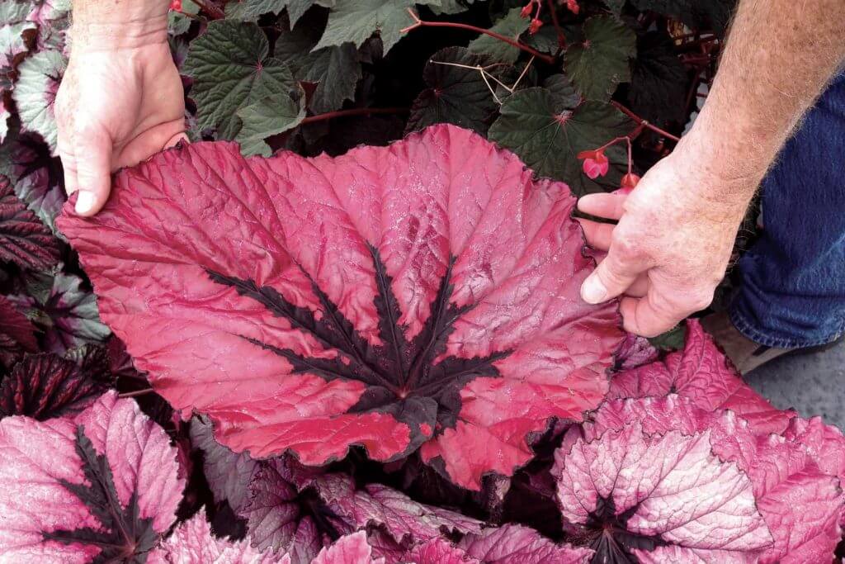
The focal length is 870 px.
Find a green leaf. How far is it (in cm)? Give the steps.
Position in the image: (557, 134)
Endpoints: (493, 125), (630, 132)
Apparent span = √((630 - 493)² + (132 - 125)²) = 137 px
True span ≈ 12.0 cm
Depth = focal length · true span / apparent span = 870 · 12.0 / 137 = 76.2 cm
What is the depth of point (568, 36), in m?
0.788
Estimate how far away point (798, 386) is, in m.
1.119
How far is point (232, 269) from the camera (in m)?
0.542
